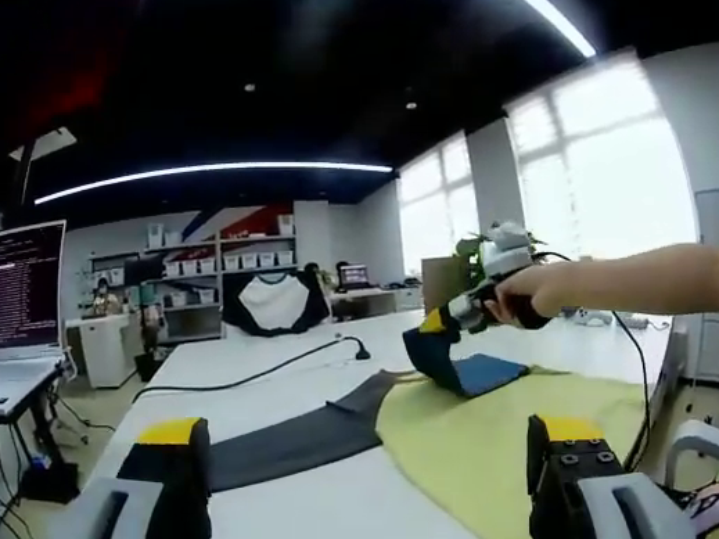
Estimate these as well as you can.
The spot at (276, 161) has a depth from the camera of 3679 mm.
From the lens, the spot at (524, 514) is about 142 mm away.
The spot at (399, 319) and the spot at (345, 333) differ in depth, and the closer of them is the spot at (345, 333).
